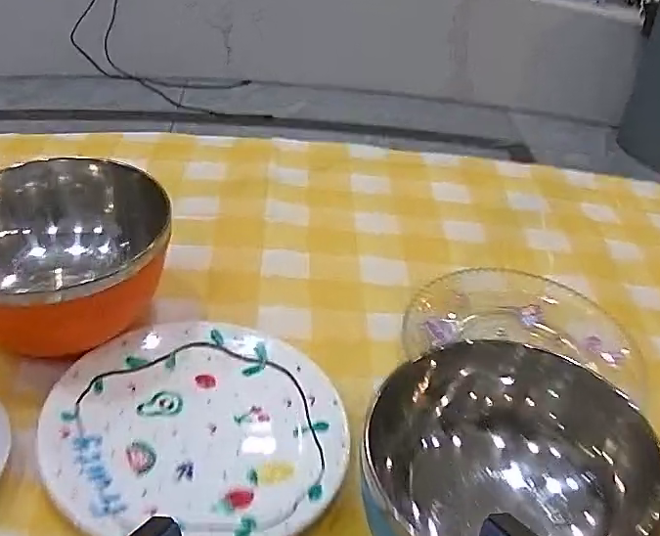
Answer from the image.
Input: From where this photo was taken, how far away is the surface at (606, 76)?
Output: About 175.9 cm.
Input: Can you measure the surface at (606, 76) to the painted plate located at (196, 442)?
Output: Close to 173.0 cm.
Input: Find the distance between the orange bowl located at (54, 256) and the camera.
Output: Roughly 38.0 cm from the viewpoint.
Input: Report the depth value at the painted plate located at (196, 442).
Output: Maybe 32.8 cm.
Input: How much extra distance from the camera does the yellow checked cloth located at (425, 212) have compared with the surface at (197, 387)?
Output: Something like 17.1 cm.
